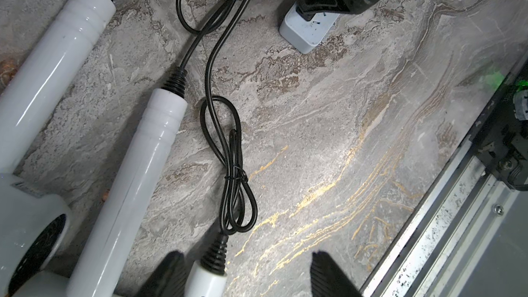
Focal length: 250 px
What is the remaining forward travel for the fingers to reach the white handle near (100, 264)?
Estimated 0.065 m.
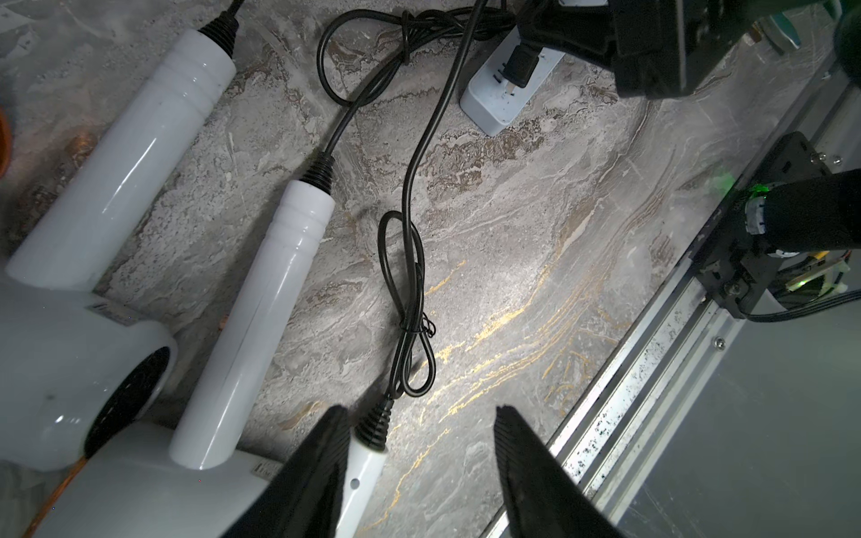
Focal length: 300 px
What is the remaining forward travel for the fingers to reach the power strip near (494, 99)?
Estimated 0.194 m.
